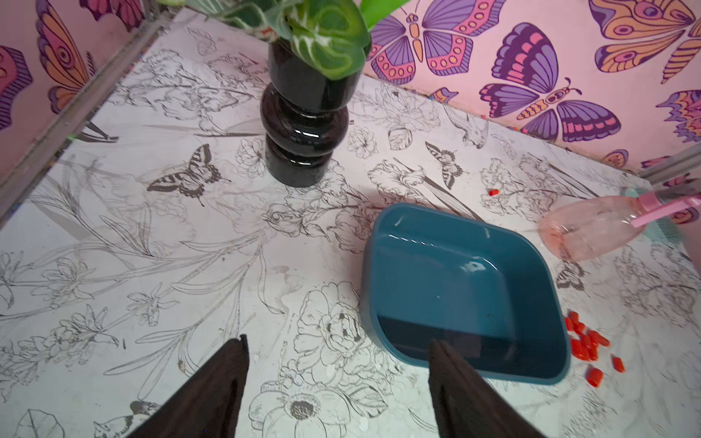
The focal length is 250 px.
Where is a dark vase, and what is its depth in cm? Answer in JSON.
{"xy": [303, 105], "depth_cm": 23.3}
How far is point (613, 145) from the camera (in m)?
0.578
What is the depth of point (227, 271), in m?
0.283
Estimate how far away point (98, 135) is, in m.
0.311
